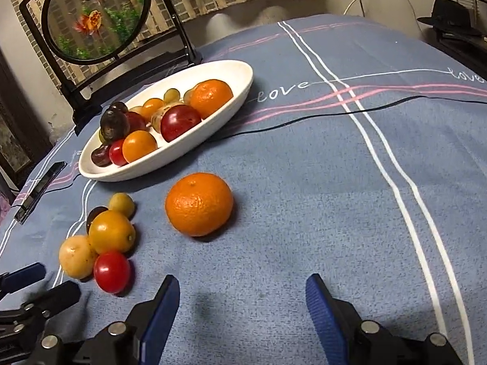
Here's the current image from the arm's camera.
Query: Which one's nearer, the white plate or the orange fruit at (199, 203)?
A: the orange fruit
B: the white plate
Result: A: the orange fruit
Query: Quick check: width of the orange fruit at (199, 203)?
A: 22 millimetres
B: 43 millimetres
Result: B: 43 millimetres
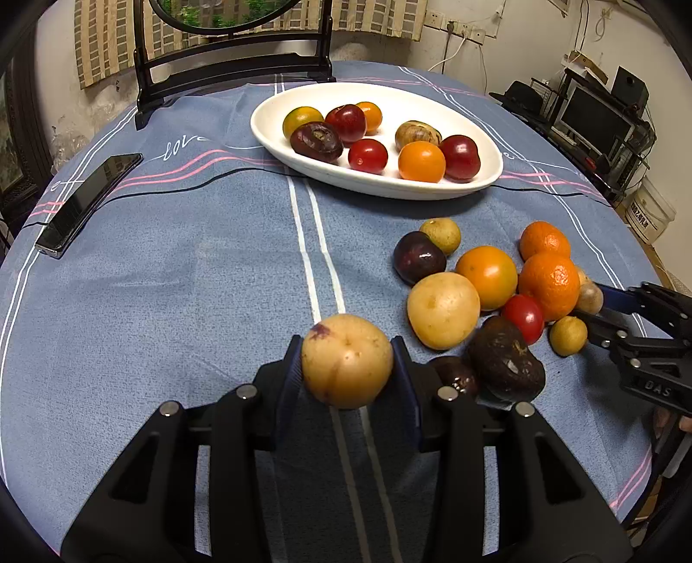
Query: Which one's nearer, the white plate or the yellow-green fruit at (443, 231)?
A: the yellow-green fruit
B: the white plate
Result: A: the yellow-green fruit
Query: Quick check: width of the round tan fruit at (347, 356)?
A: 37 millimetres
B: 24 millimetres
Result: A: 37 millimetres
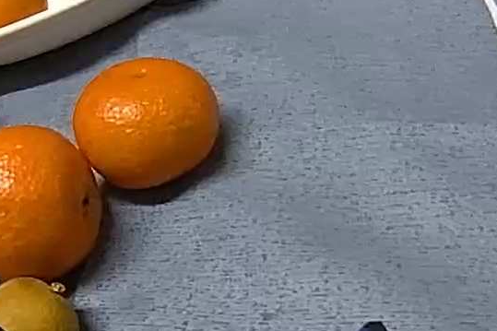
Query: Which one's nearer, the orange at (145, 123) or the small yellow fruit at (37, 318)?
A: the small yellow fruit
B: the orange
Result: A: the small yellow fruit
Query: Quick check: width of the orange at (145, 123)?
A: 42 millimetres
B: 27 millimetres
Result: A: 42 millimetres
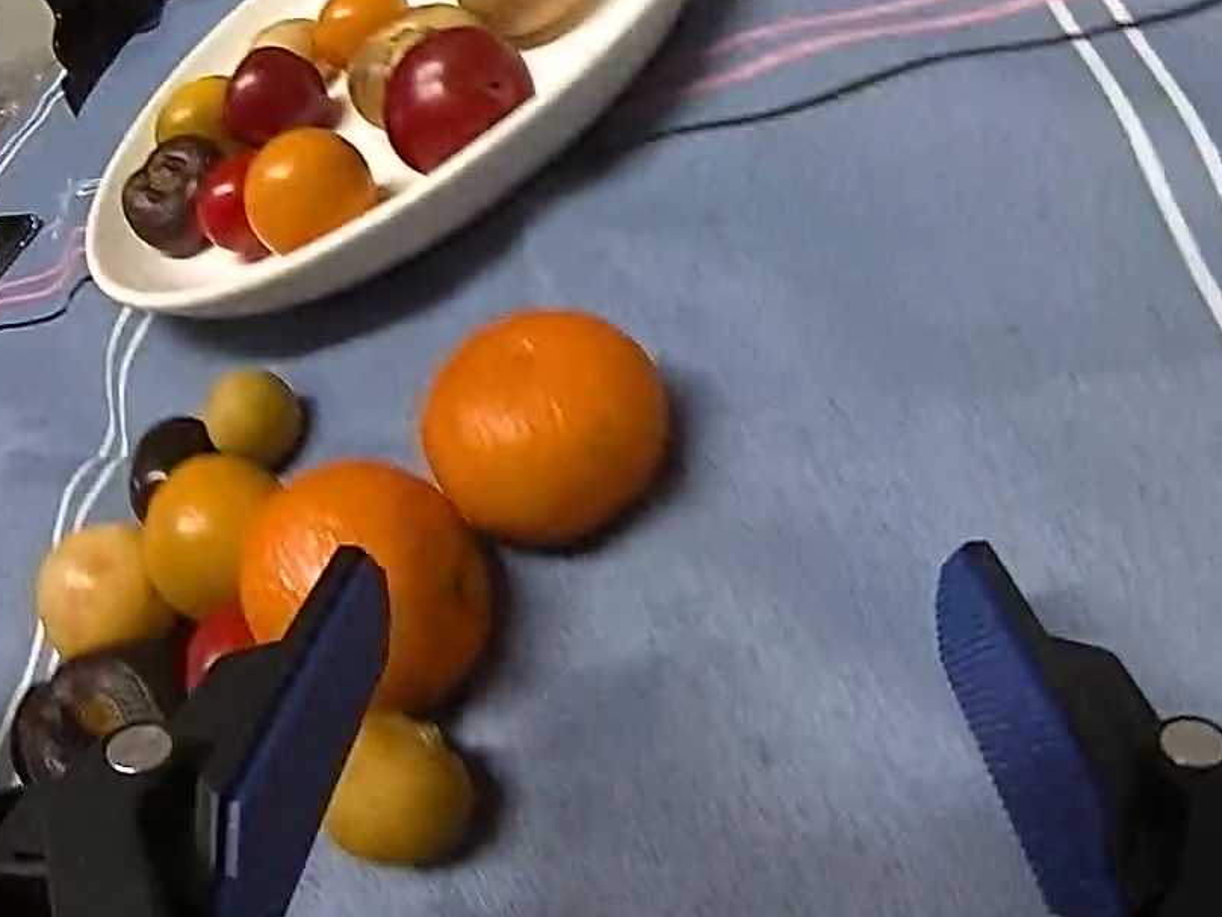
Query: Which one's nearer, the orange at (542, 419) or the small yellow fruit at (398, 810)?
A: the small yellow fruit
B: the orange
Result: A: the small yellow fruit
